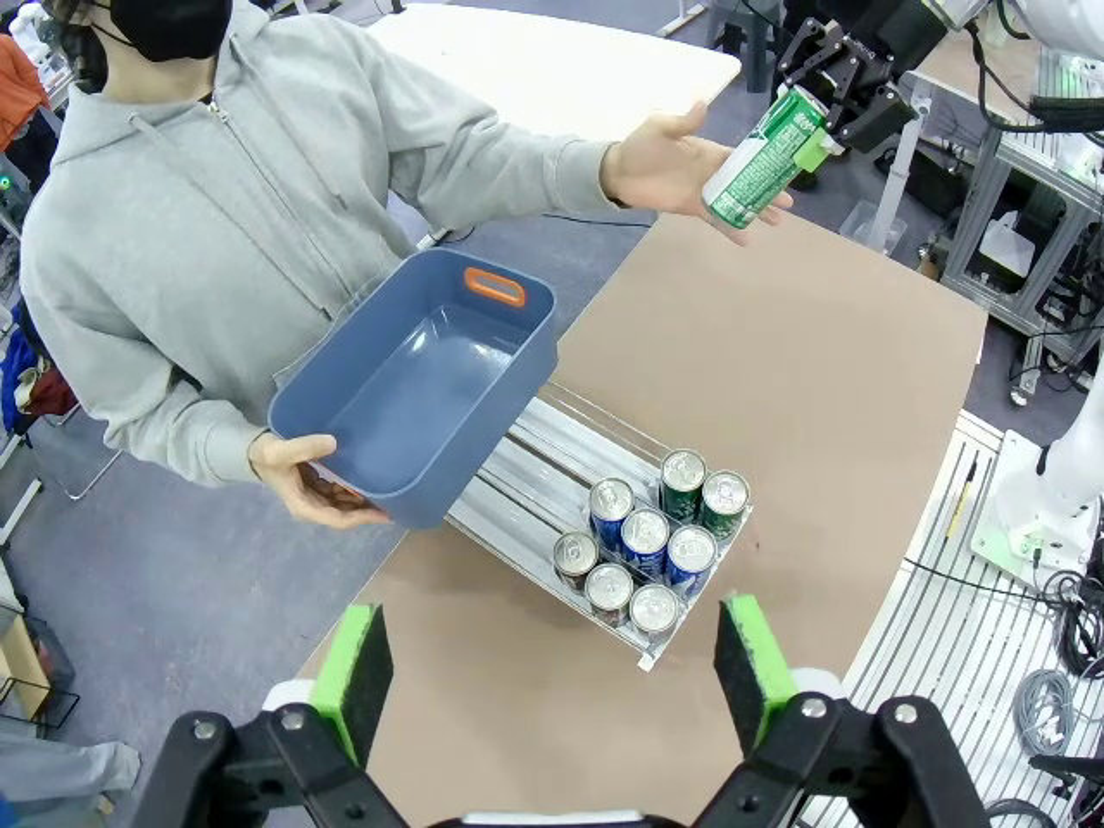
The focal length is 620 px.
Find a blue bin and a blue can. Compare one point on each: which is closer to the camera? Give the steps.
Blue bin: pixel (426, 375), depth ≈ 74.6 cm
Blue can: pixel (646, 530), depth ≈ 65.1 cm
Compare the depths: 65.1 < 74.6
Closer to the camera: blue can
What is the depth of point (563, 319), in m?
2.111
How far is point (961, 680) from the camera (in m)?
0.740
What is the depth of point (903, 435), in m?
0.802
